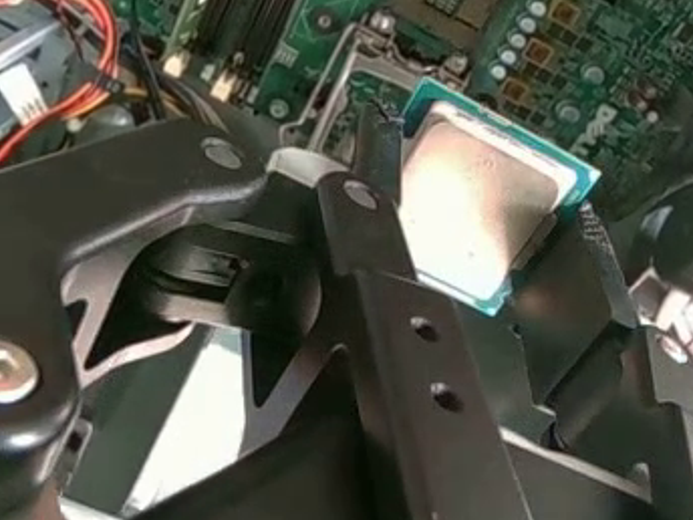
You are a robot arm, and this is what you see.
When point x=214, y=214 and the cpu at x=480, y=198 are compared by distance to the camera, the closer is point x=214, y=214.
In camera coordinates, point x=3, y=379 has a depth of 0.07 meters.
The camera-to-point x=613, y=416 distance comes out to 0.11 meters.
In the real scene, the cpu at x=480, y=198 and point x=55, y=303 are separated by 0.09 meters, point to point.
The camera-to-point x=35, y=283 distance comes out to 0.08 meters.
